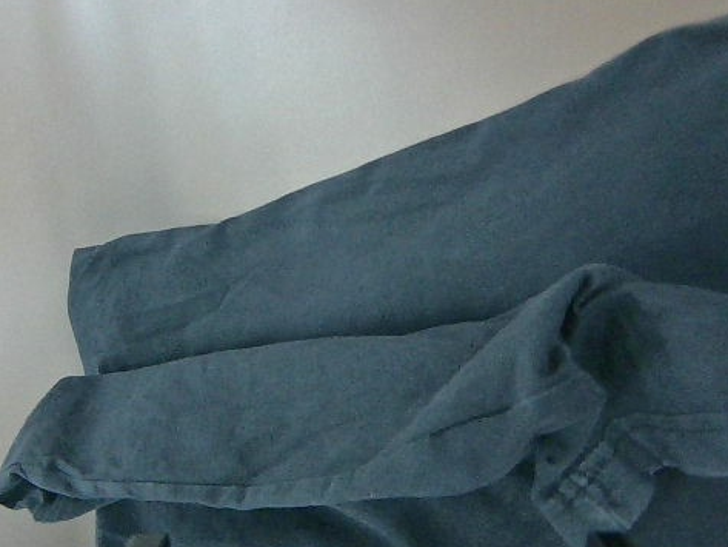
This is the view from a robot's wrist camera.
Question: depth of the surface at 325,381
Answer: 12.3 in

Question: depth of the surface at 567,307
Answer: 10.0 in

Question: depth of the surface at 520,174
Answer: 11.4 in

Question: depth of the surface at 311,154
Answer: 13.7 in

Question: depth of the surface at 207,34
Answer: 16.2 in

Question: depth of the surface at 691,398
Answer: 9.1 in

